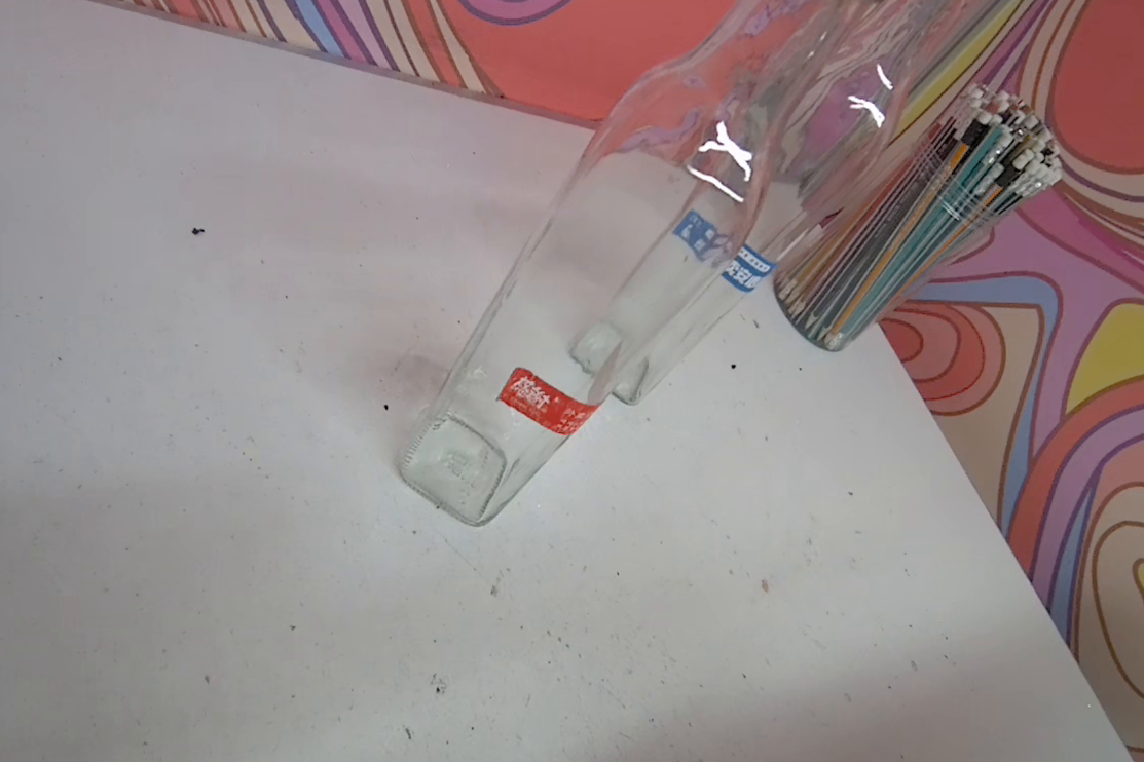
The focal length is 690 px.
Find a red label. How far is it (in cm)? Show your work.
Location: (531, 396)
Edge pixels: (508, 383), (582, 423)
Apparent span = √((582 - 508)² + (423 - 383)²) = 84 px
Physical span ≈ 3.2 cm
Depth = focal length · physical span / apparent span = 690 · 3.2 / 84 = 26.3 cm
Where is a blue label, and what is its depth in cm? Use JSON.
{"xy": [703, 238], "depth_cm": 20.5}
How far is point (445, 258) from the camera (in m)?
0.424
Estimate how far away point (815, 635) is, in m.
0.419
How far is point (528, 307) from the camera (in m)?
0.247
